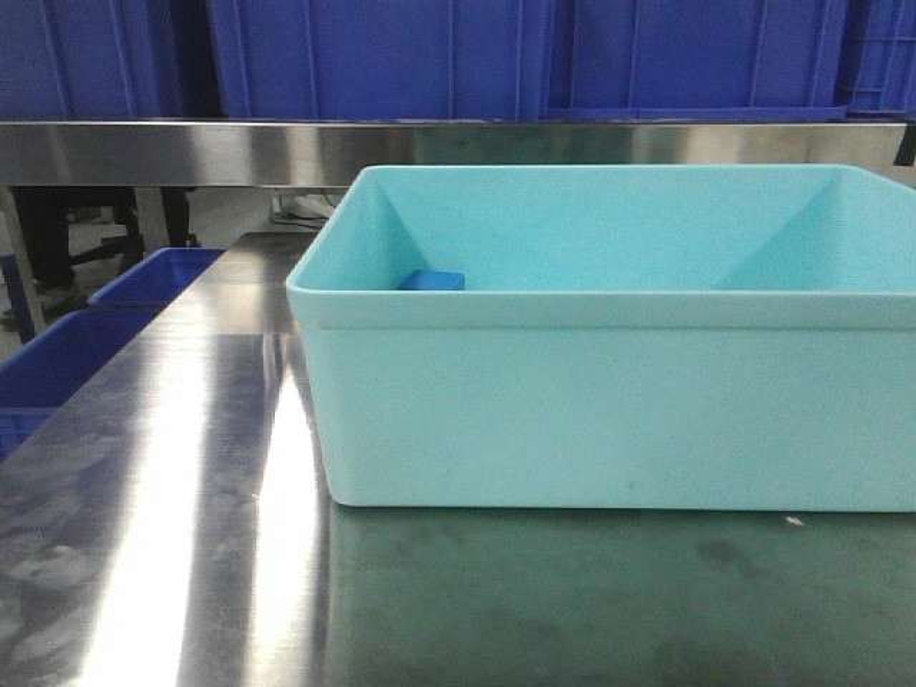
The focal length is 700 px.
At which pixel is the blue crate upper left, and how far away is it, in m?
(60, 59), 0.681 m
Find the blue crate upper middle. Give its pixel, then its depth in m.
(299, 59), 0.698 m
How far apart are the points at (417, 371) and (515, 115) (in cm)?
51.3
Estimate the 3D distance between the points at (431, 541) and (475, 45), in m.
0.54
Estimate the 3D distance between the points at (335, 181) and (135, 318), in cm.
64.8
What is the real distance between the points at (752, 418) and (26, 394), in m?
1.01
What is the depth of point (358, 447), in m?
0.28
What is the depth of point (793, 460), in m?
0.28
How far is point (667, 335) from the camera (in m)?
0.26
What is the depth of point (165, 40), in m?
0.70
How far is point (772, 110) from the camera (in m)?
0.80
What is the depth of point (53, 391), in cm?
103.9
